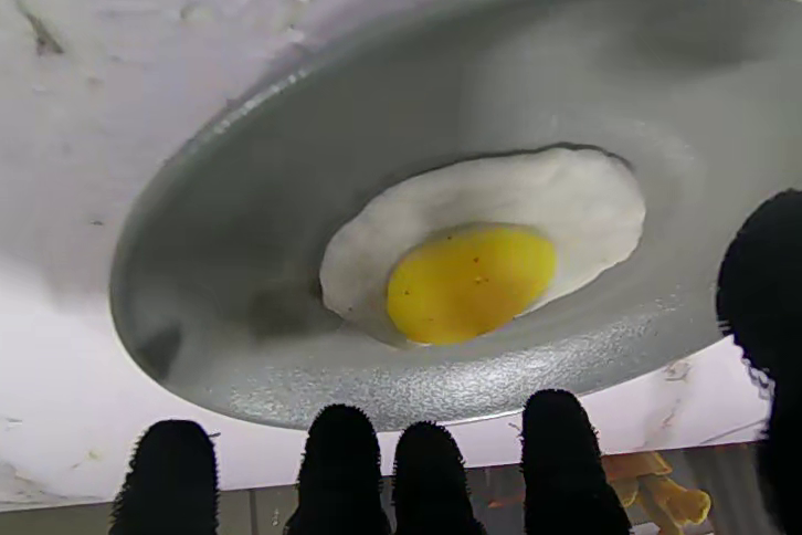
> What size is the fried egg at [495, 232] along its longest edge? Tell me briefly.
close to 7.9 cm
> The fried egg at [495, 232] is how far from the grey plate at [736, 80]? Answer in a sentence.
I'd say 5.5 cm.
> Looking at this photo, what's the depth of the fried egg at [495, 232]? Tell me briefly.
Looks like 13.7 cm.
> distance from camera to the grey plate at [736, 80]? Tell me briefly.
Roughly 11.4 cm from the viewpoint.
